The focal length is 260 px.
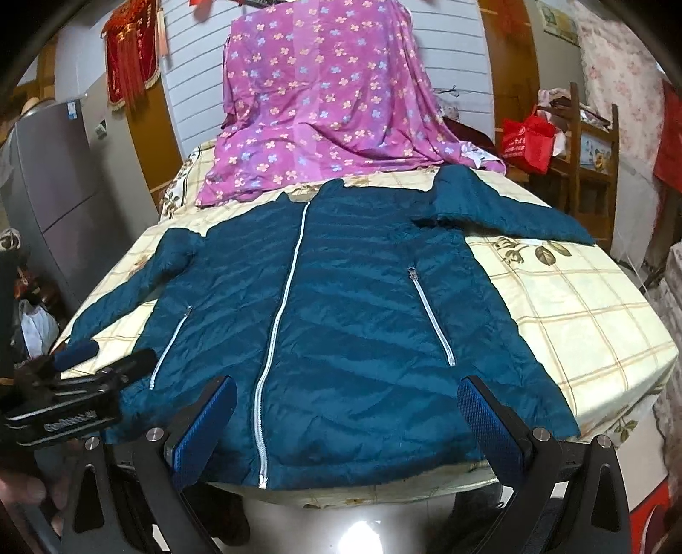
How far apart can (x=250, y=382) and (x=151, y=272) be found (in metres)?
0.410

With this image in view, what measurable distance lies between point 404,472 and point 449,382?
8.7cm

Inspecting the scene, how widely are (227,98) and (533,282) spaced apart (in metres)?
1.355

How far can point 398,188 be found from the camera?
23.86 inches

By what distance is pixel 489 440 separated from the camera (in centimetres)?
7.7

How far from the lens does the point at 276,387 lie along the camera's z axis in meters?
0.226

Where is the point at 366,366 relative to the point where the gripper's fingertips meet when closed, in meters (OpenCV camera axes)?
(0.020, 0.022, 0.107)

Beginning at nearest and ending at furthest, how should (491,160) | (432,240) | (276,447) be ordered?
(276,447), (432,240), (491,160)

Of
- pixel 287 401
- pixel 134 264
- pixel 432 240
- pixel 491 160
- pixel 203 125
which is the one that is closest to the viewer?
pixel 287 401

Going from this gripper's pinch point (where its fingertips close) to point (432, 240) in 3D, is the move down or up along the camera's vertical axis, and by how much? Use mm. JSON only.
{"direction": "up", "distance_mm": 139}

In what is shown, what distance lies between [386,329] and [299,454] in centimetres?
15.4

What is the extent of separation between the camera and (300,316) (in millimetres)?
308

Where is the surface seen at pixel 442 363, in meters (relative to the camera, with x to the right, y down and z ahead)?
(0.094, 0.058, 0.232)

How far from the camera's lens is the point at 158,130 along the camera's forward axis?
100.4cm

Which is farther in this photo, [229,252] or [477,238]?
[229,252]

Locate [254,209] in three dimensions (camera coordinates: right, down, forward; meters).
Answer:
(-0.231, -0.241, 0.627)

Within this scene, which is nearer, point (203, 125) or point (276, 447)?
point (276, 447)

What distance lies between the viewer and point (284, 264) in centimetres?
41.7

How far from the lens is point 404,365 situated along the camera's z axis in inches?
9.17

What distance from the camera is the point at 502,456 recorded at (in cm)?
6.6

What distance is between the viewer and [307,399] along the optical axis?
211mm

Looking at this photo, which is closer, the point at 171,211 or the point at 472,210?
the point at 472,210

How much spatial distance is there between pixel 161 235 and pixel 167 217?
0.336 m

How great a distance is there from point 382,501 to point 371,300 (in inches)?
16.10

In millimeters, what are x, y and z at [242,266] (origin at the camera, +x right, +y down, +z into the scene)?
(-179, -64, 438)

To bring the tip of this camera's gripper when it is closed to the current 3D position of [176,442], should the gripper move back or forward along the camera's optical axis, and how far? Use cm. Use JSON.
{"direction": "back", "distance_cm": 6.9}

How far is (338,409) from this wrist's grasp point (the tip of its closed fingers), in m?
0.087
